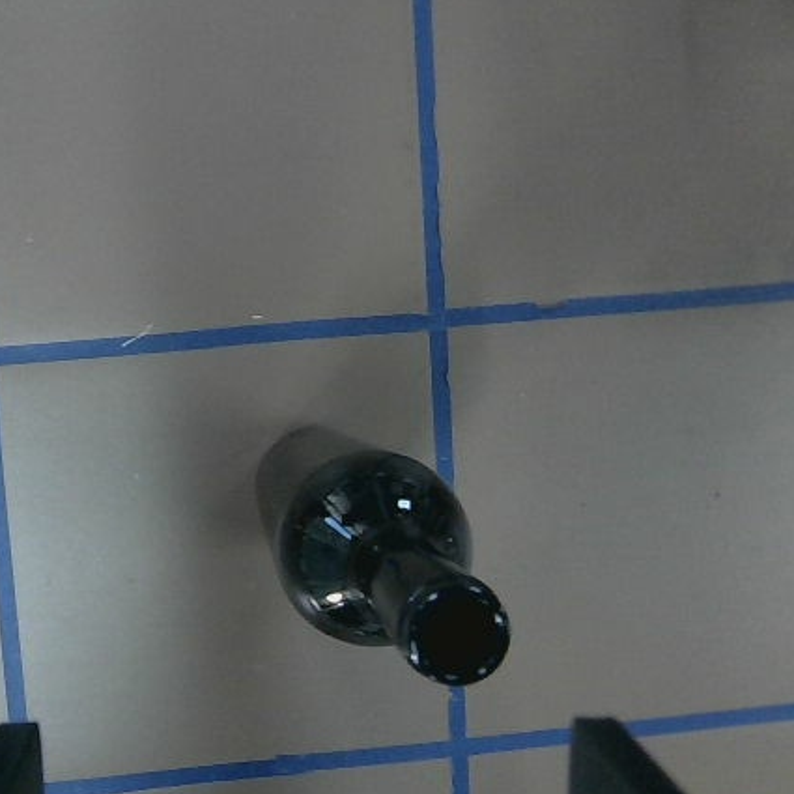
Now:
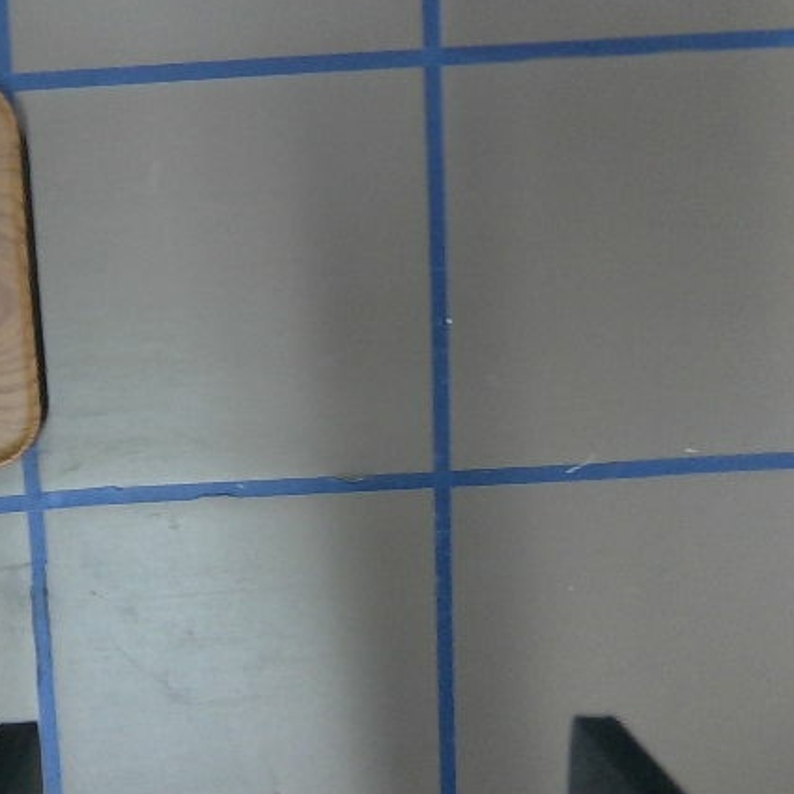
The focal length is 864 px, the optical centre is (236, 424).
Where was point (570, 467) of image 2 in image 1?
[126, 340]
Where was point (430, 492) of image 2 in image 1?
out of view
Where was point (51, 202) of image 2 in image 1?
out of view
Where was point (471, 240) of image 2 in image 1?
out of view
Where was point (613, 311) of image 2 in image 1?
[160, 163]
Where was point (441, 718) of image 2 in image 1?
[3, 629]
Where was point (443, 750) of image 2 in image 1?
[8, 665]
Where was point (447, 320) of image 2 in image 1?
out of view
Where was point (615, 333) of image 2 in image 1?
[164, 188]
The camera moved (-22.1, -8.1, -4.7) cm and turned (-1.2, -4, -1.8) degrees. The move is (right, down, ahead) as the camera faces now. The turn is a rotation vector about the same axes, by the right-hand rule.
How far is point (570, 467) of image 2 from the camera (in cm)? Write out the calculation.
Match in image 1: (126, 340)
Lens distortion: small
Corrected for the turn = (126, 340) rotated by (1.2, 4, 1.8) degrees = (190, 320)
Disparity in x = 190 − 570 = -380 px
Pixels from centre = 190 − 236 = -46 px
Depth = (focal length × move right − pixels from centre × move ahead) ÷ disparity = (864 × (-22.1) − (-46) × (-4.7)) ÷ (-380) = (-19094.4 − 216.2) ÷ (-380) = -19310.6 ÷ (-380) = 50.8 cm
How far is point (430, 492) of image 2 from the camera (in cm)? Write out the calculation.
Match in image 1: out of view, so can't triangulate
Depth by eye ≈ 51.1 cm
